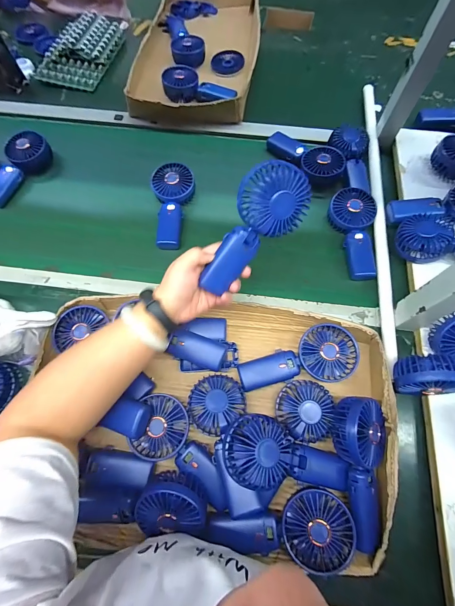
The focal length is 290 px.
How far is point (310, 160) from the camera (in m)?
0.616
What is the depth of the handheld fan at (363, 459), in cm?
38.7
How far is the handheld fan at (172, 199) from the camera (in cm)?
58.8
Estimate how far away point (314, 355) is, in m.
0.434
